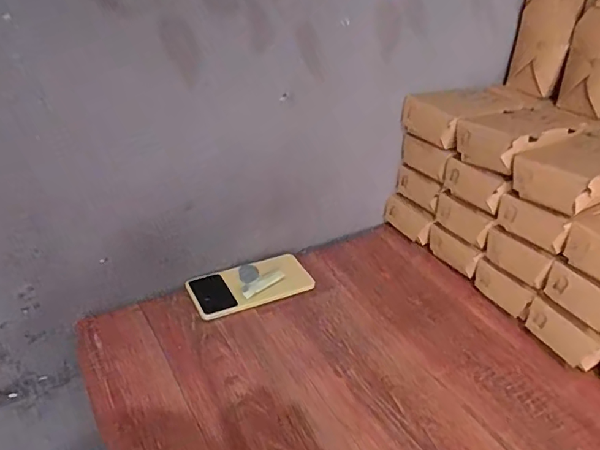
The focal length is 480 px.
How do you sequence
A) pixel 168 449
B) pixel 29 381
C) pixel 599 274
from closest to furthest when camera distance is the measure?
pixel 168 449 < pixel 599 274 < pixel 29 381

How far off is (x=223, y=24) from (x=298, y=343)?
36.0 centimetres

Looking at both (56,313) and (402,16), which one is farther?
(402,16)

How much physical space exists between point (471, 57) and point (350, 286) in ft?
1.25

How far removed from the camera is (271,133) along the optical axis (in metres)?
0.63

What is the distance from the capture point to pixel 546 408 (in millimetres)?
525

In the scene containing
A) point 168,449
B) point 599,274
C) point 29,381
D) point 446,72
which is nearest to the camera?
point 168,449

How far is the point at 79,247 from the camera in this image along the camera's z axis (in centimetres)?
53.7

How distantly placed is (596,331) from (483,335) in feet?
0.40

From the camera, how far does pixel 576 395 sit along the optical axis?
54.2 cm

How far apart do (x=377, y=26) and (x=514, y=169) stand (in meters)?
0.24

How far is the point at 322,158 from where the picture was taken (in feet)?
2.33

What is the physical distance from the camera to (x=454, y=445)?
474mm

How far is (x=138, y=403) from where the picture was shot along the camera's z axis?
48.2 centimetres

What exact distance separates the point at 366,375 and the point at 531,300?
234mm

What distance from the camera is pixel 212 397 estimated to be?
502 mm

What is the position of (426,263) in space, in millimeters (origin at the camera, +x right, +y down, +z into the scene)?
(188, 59, 728)

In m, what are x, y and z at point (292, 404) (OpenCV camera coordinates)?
(-0.008, 0.190, 0.499)

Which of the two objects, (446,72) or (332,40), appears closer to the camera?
(332,40)

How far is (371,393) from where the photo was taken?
517 millimetres

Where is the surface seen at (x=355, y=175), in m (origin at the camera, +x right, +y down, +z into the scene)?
(0.085, -0.076, 0.754)

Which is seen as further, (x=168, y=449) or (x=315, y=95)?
(x=315, y=95)

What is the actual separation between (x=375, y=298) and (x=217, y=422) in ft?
0.90
